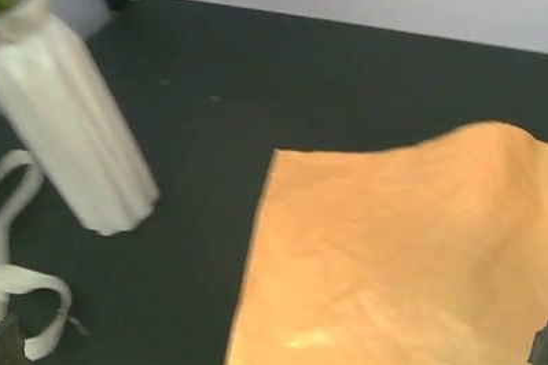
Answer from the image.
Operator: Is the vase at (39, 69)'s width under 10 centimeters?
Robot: Yep
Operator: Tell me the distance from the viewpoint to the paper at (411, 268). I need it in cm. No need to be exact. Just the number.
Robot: 42
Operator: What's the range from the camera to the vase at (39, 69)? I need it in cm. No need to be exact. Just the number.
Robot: 39
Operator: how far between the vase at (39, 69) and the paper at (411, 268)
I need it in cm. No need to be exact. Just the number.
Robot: 32
